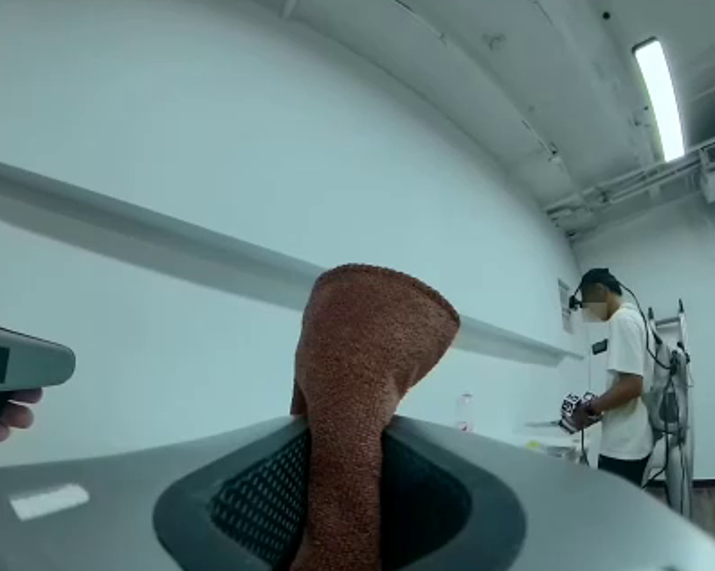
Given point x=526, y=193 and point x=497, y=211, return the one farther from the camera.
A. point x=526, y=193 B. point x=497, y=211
A
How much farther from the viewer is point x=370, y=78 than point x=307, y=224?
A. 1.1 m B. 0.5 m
B
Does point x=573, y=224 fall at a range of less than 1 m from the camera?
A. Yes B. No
B
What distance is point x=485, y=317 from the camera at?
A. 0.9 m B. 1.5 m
B
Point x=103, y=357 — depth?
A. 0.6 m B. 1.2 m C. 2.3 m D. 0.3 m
A
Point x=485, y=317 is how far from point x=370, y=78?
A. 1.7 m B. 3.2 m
A
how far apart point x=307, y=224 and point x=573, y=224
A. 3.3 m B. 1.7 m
A
